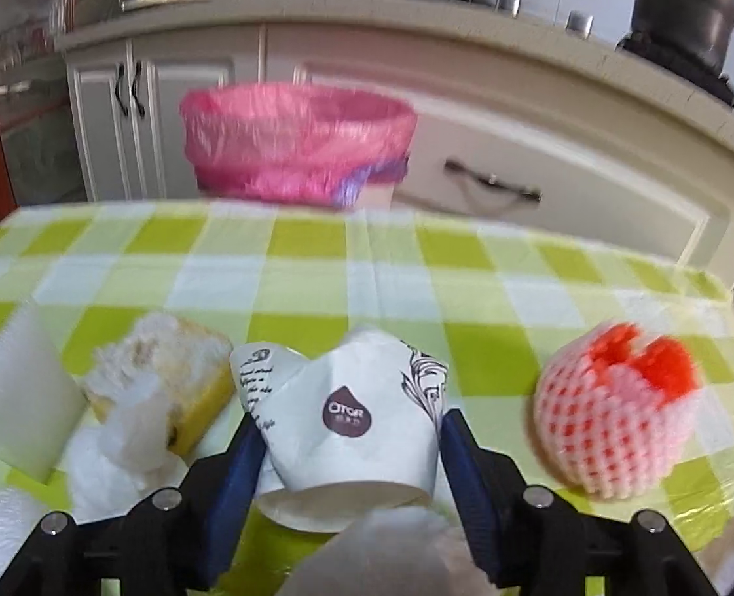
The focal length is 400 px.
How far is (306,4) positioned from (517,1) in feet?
2.078

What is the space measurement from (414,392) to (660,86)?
0.427 metres

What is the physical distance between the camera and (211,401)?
0.516ft

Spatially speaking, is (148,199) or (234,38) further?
(148,199)

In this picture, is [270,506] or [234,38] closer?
[270,506]

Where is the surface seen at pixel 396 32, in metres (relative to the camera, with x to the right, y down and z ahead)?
(0.039, -0.330, 0.421)

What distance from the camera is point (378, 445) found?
0.093m

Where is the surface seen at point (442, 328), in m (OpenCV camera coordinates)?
(0.045, 0.018, 0.238)

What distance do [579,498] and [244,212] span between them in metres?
0.309

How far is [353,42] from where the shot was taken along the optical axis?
45.6 cm

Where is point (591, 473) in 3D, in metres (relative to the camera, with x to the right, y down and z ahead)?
(0.102, 0.077, 0.149)

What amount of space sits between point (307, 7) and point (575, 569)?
1.908 feet

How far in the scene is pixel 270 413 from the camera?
102mm

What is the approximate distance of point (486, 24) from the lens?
1.158 feet

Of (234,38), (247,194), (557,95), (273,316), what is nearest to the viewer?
(273,316)

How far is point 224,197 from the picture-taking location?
0.342 m

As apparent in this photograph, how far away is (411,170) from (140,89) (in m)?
0.614

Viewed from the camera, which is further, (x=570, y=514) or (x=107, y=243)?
(x=107, y=243)

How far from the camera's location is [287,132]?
301mm

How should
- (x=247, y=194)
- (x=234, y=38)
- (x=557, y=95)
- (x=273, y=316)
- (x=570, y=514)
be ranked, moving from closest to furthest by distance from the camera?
(x=570, y=514) → (x=273, y=316) → (x=247, y=194) → (x=557, y=95) → (x=234, y=38)

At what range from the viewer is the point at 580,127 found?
0.390 metres

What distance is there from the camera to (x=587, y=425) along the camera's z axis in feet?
0.486

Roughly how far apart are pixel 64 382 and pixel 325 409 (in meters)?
0.135
